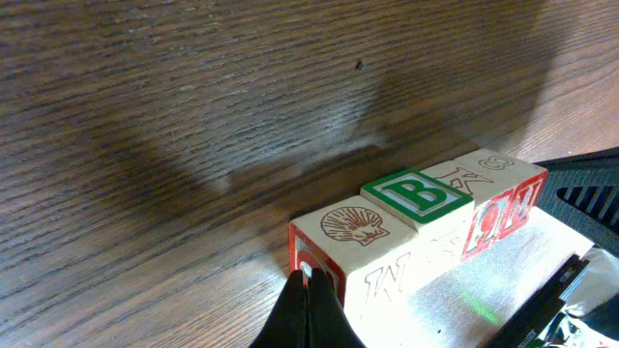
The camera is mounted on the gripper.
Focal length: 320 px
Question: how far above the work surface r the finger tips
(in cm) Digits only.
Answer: 1.8

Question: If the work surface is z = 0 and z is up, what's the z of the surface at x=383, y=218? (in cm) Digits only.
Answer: 1.8

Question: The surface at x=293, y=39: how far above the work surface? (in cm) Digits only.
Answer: 0.0

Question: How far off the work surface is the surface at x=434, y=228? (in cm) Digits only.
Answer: 3.0

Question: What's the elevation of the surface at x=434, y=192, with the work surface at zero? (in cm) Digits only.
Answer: 1.8

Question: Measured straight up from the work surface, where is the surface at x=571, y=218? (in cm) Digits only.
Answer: 4.4

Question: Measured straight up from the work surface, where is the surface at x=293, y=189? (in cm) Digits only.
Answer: 0.0

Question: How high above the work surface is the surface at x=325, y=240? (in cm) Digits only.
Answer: 1.6

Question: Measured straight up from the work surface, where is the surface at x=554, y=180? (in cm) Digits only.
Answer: 3.2

